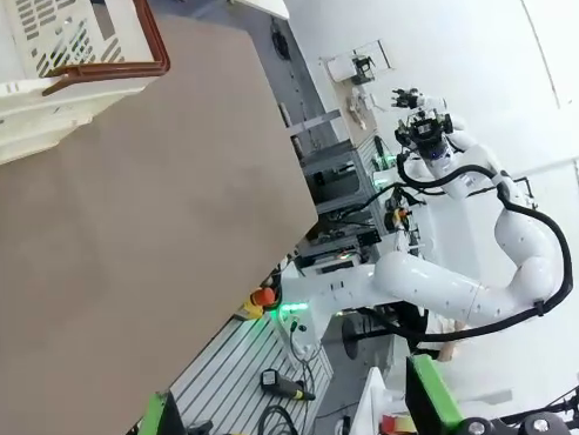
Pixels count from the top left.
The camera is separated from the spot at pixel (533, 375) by 273.5 centimetres.
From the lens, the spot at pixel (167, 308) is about 59.5 centimetres away.
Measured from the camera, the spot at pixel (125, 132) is 60.9 centimetres away.
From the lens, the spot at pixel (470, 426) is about 9.3 centimetres away.
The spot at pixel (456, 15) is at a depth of 361.3 centimetres.
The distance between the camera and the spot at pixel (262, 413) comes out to 93.1 centimetres.
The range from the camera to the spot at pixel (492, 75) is 366.7 centimetres.
